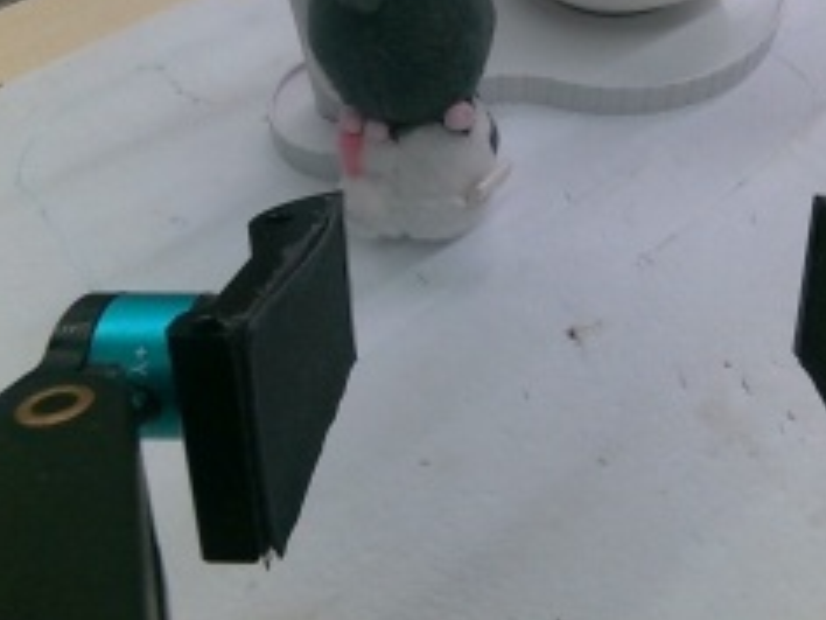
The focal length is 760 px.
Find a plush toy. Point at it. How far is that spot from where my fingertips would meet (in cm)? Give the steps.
Where the fingertips would meet: at (569, 260), depth ≈ 11.4 cm
Plush toy: at (397, 5), depth ≈ 21.5 cm
Ahead = object depth − fingertip depth = 21.5 − 11.4 = 10.1 cm
Right of the fingertips ≈ -4.0 cm
Down from the fingertips ≈ -6.6 cm
Straight-line distance = √(ahead² + right² + down²) = √(10.1² + (-4.0)² + (-6.6)²) = 12.7 cm
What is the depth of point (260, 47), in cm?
33.9
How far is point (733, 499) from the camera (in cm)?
22.8
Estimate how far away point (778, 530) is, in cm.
22.2
